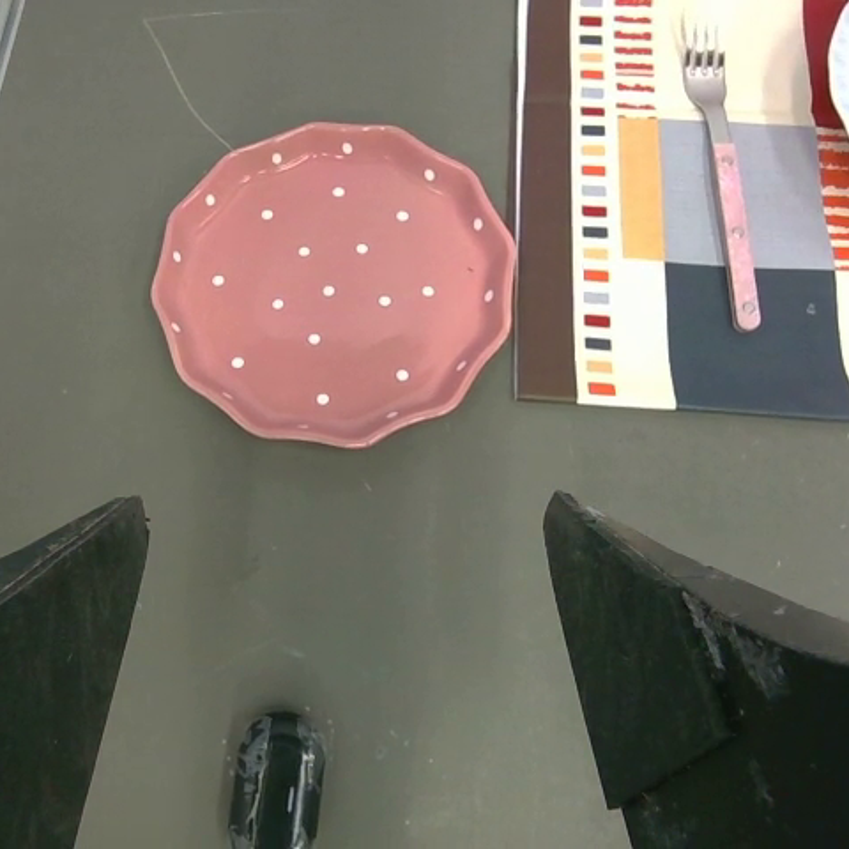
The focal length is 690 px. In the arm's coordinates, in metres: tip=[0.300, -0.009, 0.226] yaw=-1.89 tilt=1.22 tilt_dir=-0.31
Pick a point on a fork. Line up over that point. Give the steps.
Fork: pixel (718, 170)
Spot straight below the gripper: (363, 608)
Gap right in the picture ~ 0.208 m
Gap up in the picture ~ 0.243 m
Picture right, in the arm's axes = (cos(yaw), sin(yaw)) = (cos(-1.89), sin(-1.89)) = (-0.314, -0.949)
Picture up, in the arm's axes = (-sin(yaw), cos(yaw)) = (0.949, -0.314)
Move = gap right * picture right + gap up * picture up = 0.208 * (-0.314, -0.949) + 0.243 * (0.949, -0.314) = (0.165, -0.274) m
New position = tip + move = (0.300, -0.009) + (0.165, -0.274) = (0.465, -0.283) m
Length of the move = sqrt(0.165**2 + (-0.274)**2) = 0.320 m
Already lined up (within 0.02 m)? 0.320 >= 0.02, so no
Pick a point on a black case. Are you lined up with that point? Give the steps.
Black case: pixel (276, 793)
Spot straight below the gripper: (363, 608)
Gap right in the picture ~ -0.038 m
Gap up in the picture ~ -0.081 m
Picture right, in the arm's axes = (cos(yaw), sin(yaw)) = (cos(-1.89), sin(-1.89)) = (-0.314, -0.949)
Picture up, in the arm's axes = (-sin(yaw), cos(yaw)) = (0.949, -0.314)
Move = gap right * picture right + gap up * picture up = -0.038 * (-0.314, -0.949) + (-0.081) * (0.949, -0.314) = (-0.065, 0.061) m
New position = tip + move = (0.300, -0.009) + (-0.065, 0.061) = (0.235, 0.052) m
Length of the move = sqrt((-0.065)**2 + 0.061**2) = 0.089 m
Lined up (within 0.02 m)? 0.089 >= 0.02, so no
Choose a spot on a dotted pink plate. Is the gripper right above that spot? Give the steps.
Dotted pink plate: pixel (336, 280)
Spot straight below the gripper: (363, 608)
Gap right in the picture ~ -0.013 m
Gap up in the picture ~ 0.177 m
Picture right, in the arm's axes = (cos(yaw), sin(yaw)) = (cos(-1.89), sin(-1.89)) = (-0.314, -0.949)
Picture up, in the arm's axes = (-sin(yaw), cos(yaw)) = (0.949, -0.314)
Move = gap right * picture right + gap up * picture up = -0.013 * (-0.314, -0.949) + 0.177 * (0.949, -0.314) = (0.172, -0.043) m
New position = tip + move = (0.300, -0.009) + (0.172, -0.043) = (0.472, -0.052) m
Length of the move = sqrt(0.172**2 + (-0.043)**2) = 0.177 m
Lined up (within 0.02 m)? 0.177 >= 0.02, so no
